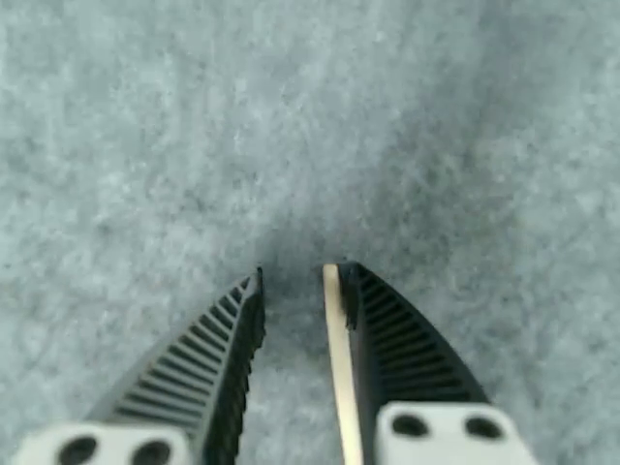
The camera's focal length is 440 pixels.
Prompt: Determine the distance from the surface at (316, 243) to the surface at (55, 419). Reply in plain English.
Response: Looks like 8.5cm.

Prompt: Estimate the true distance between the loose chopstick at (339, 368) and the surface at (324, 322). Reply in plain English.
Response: Just about 1.5cm.

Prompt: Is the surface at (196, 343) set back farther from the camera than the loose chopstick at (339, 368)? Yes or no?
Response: No.

